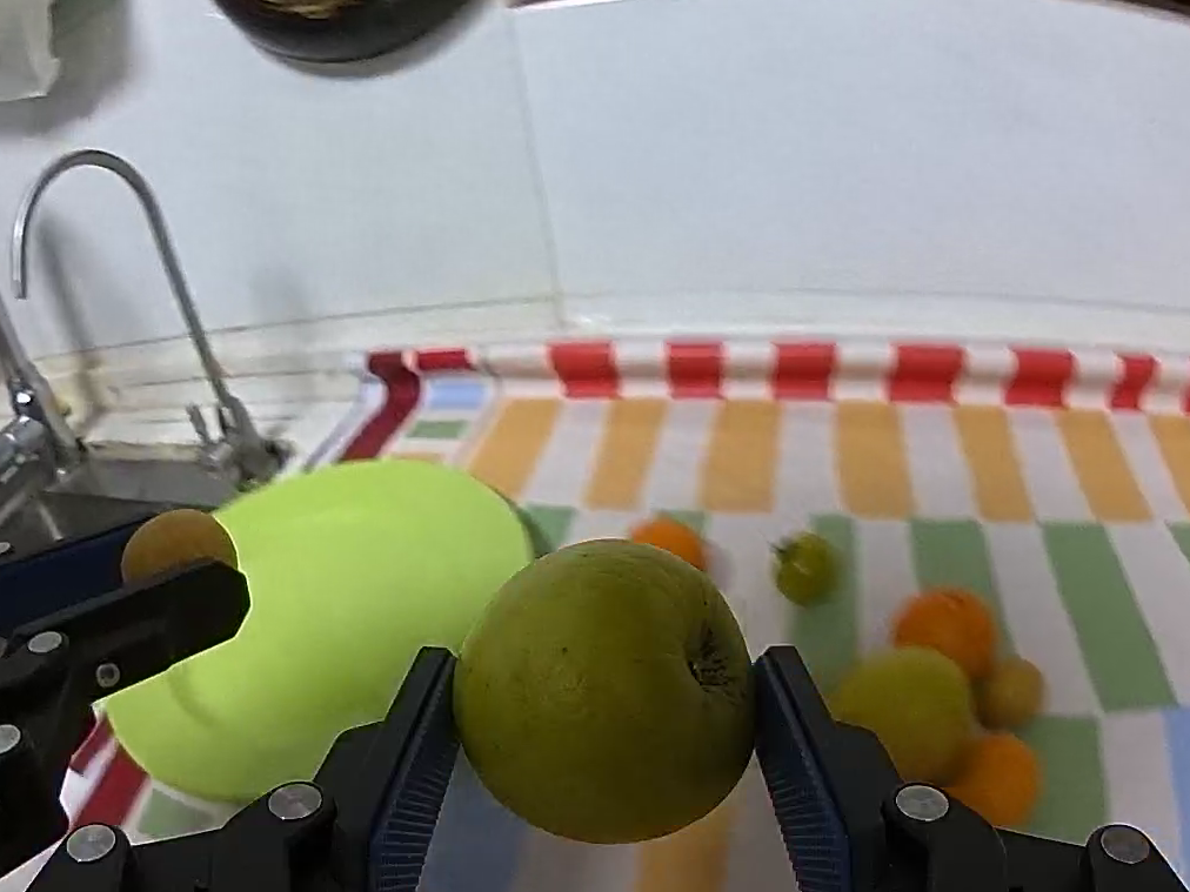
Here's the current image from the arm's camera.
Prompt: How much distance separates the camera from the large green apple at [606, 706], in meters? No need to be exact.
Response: 0.09 m

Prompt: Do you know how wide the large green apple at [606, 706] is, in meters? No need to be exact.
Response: 0.05 m

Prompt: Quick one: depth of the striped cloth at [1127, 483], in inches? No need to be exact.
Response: 13 in

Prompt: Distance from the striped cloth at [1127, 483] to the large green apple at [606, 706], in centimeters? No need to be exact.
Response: 36 cm

